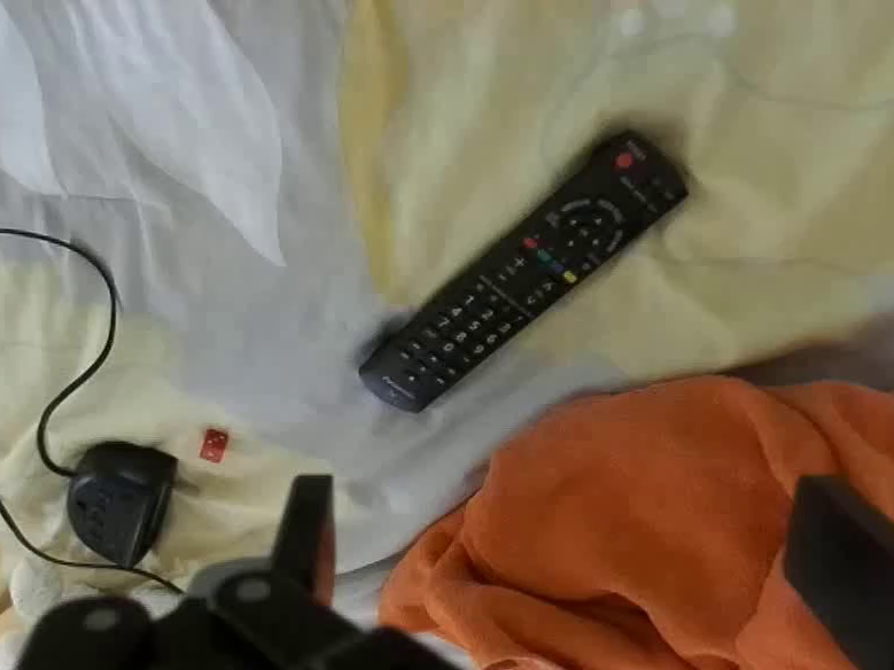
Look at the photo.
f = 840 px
### is a 0.02 m opening between the fingers wide enough for the long black plastic remote near <522, 272>? Answer yes or no.
no

### Judging by the image, which way, down or up, should the long black plastic remote near <522, 272> go to reach the crumpled orange cloth near <643, 492>?
down

### To be horizontally centred in the wrist-camera photo, does the crumpled orange cloth near <643, 492> need to move right or left?
left

